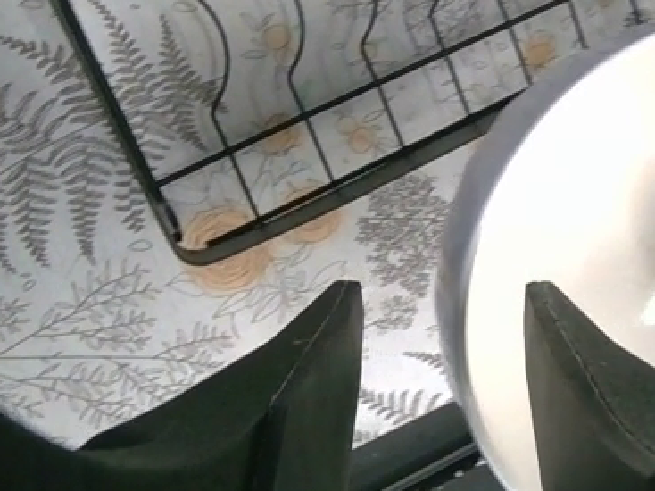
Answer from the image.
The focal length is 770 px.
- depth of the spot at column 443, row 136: 369 mm
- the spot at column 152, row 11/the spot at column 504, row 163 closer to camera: The spot at column 504, row 163
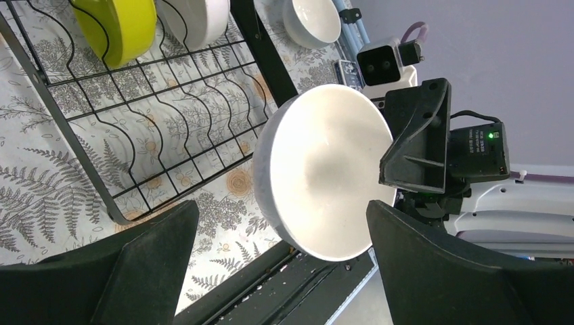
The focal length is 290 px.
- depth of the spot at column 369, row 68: 314 mm
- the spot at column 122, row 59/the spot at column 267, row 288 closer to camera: The spot at column 122, row 59
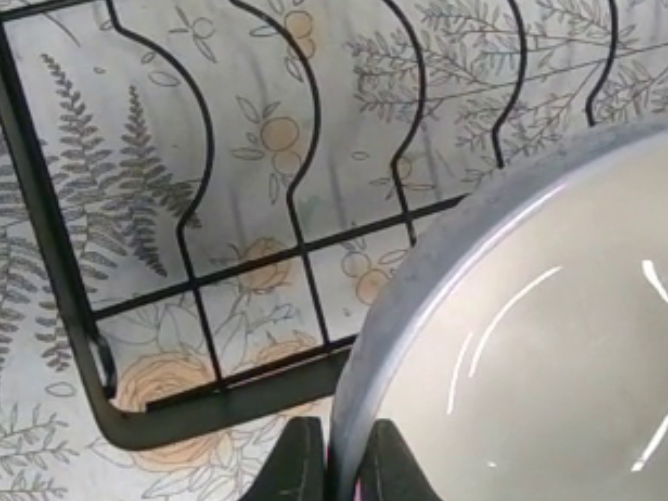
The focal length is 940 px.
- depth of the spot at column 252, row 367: 316 mm
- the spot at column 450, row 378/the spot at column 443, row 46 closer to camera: The spot at column 450, row 378
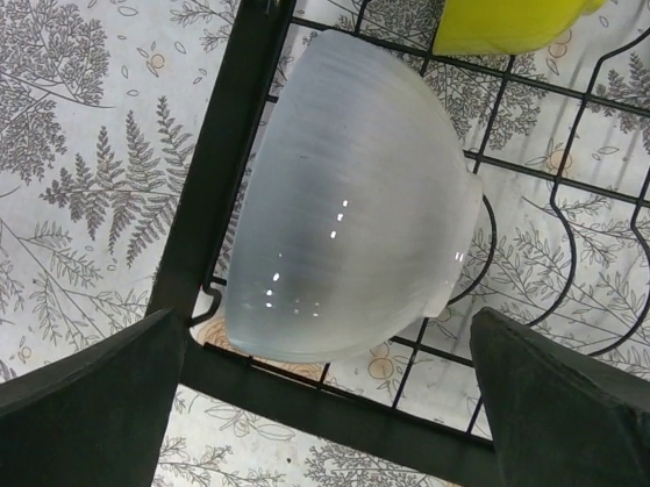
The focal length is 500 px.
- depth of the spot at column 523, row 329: 121 mm
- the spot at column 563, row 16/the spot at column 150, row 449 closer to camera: The spot at column 150, row 449
